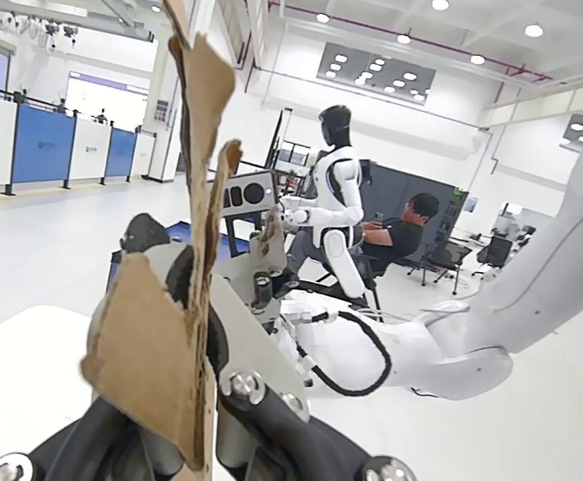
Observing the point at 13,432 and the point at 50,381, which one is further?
the point at 50,381

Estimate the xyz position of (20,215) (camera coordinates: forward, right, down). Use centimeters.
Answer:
(333.8, -255.3, -27.3)

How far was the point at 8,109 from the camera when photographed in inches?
138.43

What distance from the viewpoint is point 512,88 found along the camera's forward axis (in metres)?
7.373

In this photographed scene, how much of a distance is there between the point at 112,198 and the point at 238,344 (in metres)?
5.829

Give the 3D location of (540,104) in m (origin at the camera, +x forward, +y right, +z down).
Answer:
(7.132, 3.814, -2.099)

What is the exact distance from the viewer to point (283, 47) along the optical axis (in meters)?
7.309

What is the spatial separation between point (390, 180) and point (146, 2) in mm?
5177

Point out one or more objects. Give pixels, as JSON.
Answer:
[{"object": "carton", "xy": [150, 350]}]

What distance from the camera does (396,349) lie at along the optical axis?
1.586 ft

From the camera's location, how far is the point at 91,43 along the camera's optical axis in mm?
6034

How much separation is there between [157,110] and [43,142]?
9.114 ft

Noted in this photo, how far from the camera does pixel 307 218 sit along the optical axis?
7.847ft

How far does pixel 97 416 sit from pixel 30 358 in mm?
631

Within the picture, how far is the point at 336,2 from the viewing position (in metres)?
7.129

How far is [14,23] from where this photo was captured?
5277mm

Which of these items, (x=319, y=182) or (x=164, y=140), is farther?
(x=164, y=140)

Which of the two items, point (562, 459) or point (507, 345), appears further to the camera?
point (562, 459)
